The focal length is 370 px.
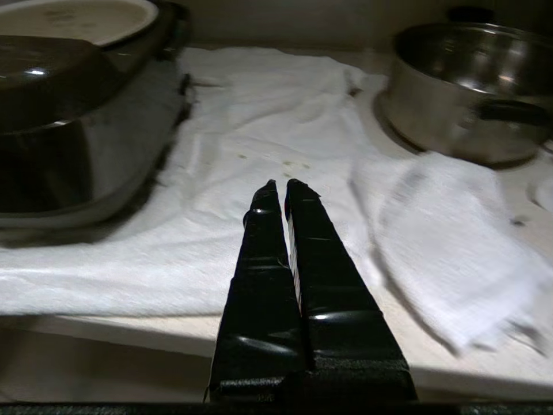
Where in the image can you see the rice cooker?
(32,133)

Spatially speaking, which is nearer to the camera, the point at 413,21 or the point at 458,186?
the point at 458,186

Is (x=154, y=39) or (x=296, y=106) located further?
(x=296, y=106)

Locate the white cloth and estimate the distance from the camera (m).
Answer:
(257, 144), 0.525 m

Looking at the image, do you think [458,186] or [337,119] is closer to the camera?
[458,186]

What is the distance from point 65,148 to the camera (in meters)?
0.31

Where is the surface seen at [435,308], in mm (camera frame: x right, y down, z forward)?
(141, 90, 341)

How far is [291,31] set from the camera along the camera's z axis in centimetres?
73.1

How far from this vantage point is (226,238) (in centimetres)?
40.2

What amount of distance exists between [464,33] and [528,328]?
48.8 cm

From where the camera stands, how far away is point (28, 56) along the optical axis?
28.3cm

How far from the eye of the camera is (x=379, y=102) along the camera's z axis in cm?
64.8

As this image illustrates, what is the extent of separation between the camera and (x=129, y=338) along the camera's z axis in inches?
13.80

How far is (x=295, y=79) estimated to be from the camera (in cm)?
65.2

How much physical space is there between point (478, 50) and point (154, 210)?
0.57 m

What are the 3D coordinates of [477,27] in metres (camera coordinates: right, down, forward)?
(0.322, -0.290, 0.618)

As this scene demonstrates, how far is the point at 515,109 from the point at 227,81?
43.4 cm

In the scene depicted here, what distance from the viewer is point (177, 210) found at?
42.8 centimetres

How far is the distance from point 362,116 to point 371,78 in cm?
12.7

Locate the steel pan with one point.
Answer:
(469,86)
